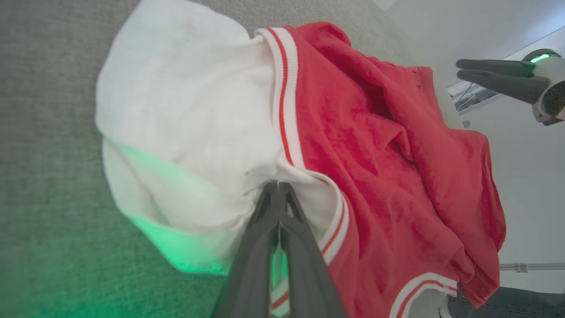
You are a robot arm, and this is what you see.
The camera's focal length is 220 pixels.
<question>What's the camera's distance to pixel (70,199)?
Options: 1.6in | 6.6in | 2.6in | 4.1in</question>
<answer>2.6in</answer>
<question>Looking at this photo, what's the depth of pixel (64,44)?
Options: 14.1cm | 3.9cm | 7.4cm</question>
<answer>7.4cm</answer>
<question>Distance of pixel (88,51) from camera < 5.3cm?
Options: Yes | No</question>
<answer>No</answer>
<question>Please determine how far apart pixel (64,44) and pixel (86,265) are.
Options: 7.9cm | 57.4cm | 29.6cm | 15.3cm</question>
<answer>7.9cm</answer>
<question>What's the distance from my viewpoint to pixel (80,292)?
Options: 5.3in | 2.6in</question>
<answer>2.6in</answer>
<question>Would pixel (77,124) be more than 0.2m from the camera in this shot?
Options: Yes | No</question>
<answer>No</answer>
